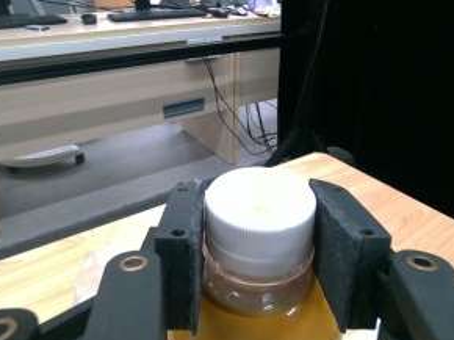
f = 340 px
Input: Is the white cap seen at column 259, row 198 less broad than 2 inches?
Output: Yep
Input: For moving the bottle seen at column 268, row 332 to the white cap seen at column 259, row 198, state the direction in the image: up or down.
Output: Up
